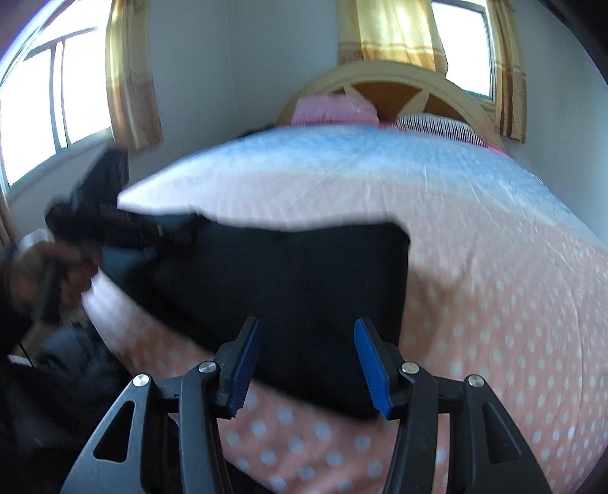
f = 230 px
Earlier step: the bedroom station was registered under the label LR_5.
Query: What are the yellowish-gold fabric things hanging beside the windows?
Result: Curtains
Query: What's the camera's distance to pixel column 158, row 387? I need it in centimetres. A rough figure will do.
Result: 6
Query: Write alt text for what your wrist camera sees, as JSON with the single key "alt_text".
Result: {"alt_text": "A dark piece of fabric on a bed with a polka-dot cover, with gripper fingers in the foreground and a hand holding a black device at the left."}
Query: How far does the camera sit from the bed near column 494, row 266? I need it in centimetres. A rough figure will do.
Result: 18
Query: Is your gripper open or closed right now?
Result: Open
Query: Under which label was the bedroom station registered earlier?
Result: The bedroom station was registered under the label LR_5.
